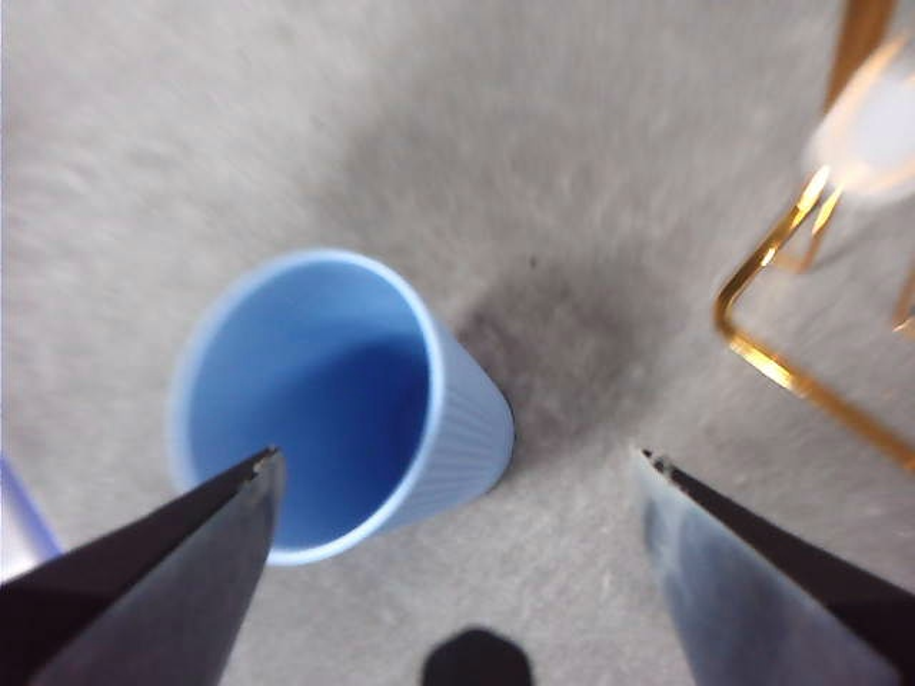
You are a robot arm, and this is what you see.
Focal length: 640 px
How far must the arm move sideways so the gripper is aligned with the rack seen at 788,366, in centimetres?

right by 11.1 cm

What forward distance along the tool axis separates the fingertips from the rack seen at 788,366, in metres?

0.090 m

